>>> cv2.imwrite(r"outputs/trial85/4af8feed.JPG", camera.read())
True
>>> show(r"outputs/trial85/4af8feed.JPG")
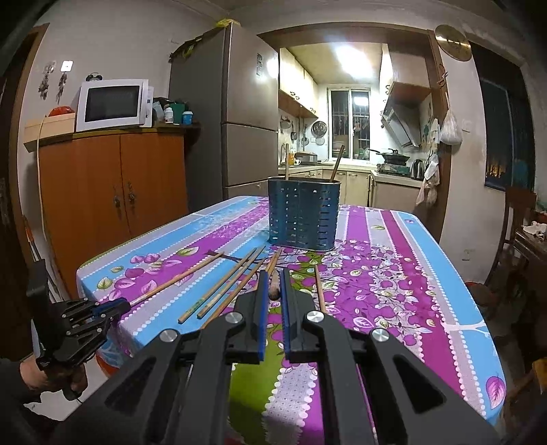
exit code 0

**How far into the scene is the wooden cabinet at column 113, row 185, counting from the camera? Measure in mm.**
714

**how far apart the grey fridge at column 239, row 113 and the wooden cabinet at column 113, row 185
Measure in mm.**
763

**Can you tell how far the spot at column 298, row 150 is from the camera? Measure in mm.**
3505

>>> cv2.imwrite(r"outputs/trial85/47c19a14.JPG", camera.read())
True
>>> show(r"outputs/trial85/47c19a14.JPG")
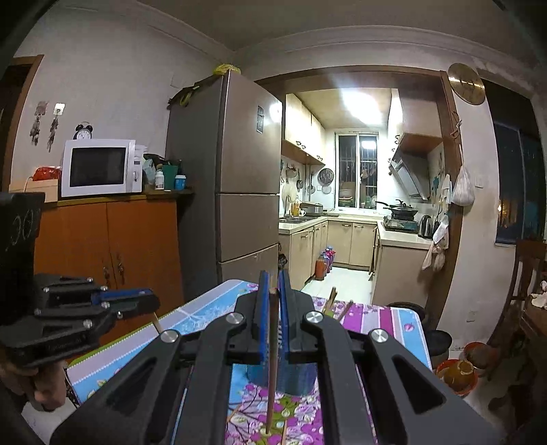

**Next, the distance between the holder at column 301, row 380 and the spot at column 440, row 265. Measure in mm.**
1374

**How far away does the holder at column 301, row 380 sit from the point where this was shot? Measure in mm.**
301

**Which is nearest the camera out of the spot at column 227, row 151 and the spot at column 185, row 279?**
spot at column 227, row 151

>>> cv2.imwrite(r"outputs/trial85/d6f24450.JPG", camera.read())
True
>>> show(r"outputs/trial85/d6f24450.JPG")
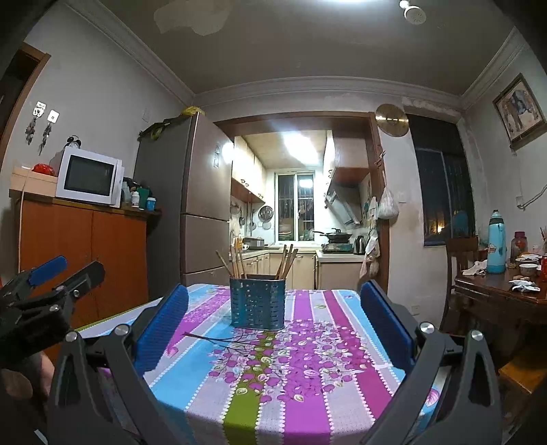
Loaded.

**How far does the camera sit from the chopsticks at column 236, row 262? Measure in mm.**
585

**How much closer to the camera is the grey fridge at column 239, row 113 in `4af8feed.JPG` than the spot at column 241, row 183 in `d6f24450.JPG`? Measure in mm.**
1588

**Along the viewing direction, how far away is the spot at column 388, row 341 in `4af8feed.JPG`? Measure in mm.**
60

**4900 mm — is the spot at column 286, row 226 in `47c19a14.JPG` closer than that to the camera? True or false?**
true

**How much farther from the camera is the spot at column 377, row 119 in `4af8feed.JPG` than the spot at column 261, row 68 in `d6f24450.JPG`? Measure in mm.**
1386

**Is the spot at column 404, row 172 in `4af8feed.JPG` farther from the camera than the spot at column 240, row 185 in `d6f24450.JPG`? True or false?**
false

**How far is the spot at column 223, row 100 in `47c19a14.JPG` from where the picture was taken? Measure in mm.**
921

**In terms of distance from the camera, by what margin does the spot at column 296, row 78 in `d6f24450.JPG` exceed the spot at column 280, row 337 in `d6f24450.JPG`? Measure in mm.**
1266

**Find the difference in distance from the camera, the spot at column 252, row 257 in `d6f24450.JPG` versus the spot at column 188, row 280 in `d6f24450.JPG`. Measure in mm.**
1444

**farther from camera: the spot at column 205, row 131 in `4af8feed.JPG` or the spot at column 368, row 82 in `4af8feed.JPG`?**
spot at column 368, row 82 in `4af8feed.JPG`

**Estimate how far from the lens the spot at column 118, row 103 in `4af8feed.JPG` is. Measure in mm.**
620

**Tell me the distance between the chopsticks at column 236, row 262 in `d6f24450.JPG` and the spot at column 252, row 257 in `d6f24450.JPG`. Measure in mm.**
2018

